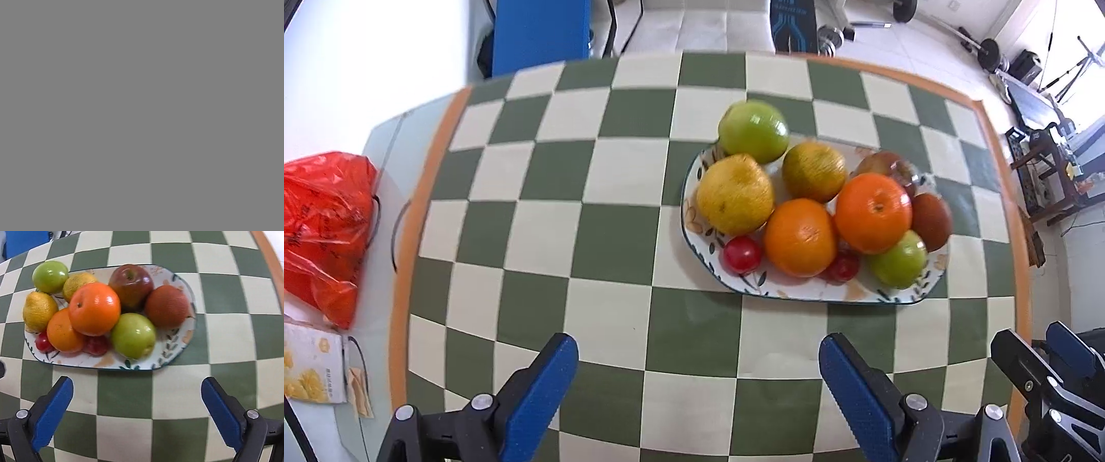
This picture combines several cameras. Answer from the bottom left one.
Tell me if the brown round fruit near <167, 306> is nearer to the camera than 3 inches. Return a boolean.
false
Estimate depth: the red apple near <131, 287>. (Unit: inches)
7.6
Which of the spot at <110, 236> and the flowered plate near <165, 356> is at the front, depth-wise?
flowered plate near <165, 356>
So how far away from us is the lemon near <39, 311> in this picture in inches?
8.1
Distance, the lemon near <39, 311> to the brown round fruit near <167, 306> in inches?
6.9
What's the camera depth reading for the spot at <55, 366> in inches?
9.8
